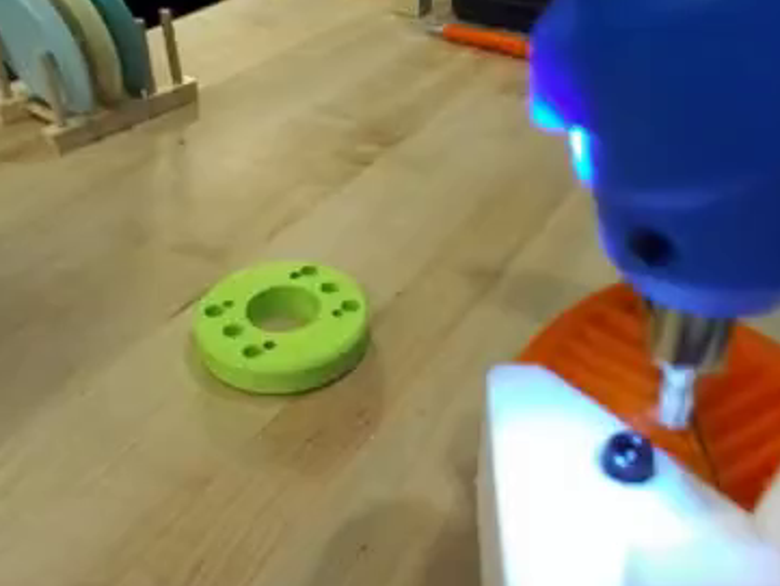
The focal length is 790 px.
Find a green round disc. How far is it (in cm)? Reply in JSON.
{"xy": [279, 334], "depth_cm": 39.3}
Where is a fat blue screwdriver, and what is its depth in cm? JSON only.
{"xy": [746, 27], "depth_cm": 10.1}
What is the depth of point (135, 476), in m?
0.343
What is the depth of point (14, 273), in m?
0.449
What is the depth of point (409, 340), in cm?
42.3
